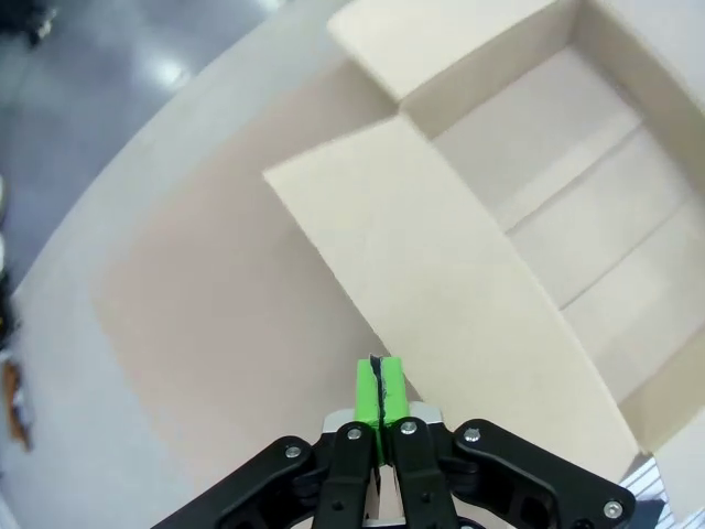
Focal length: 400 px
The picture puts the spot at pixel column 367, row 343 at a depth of 40 centimeters.
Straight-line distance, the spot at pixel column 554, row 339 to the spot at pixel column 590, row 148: 23 centimeters.
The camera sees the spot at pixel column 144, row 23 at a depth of 175 centimeters.
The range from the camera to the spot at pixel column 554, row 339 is 27 centimeters.
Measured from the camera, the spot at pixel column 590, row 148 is 36 centimeters away.
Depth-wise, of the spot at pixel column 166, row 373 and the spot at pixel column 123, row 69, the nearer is the spot at pixel column 166, row 373.
